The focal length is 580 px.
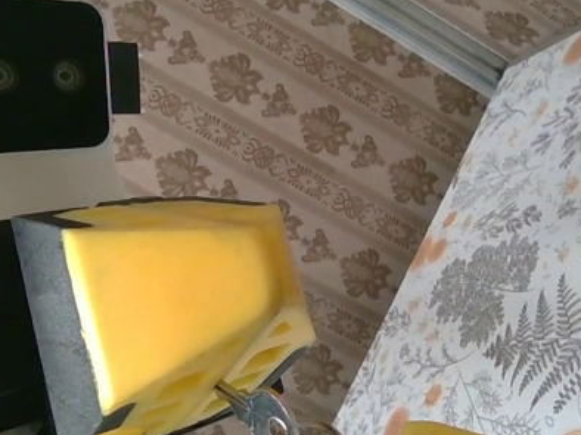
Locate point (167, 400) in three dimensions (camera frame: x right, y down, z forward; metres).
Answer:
(-0.023, 0.034, 0.106)

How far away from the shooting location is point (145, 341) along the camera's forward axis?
0.10 metres

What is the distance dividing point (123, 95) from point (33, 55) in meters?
0.03

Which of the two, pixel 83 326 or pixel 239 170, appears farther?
pixel 239 170

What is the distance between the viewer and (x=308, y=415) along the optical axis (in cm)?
74.3

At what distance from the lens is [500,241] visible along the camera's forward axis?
0.52 meters

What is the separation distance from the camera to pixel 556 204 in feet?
1.54

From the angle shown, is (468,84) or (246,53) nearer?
(246,53)

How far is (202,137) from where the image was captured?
73.5 cm

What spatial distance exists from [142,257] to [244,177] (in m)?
0.65

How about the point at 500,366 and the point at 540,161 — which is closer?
the point at 500,366

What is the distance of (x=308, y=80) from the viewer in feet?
2.50

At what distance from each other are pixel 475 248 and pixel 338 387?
29.7 cm

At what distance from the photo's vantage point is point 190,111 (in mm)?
733

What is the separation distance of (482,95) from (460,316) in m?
0.40

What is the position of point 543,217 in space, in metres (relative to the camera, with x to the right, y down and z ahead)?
(0.207, 0.000, 0.477)

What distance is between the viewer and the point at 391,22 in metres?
0.77

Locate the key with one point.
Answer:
(272,428)
